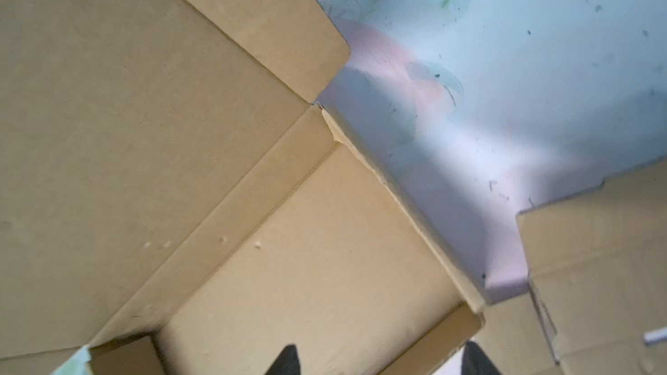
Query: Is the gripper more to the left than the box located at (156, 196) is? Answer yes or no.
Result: no
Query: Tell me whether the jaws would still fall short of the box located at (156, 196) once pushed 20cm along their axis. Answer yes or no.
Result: no
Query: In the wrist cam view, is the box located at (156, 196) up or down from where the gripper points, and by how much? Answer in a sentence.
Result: That's 0.4cm up, gripper frame.
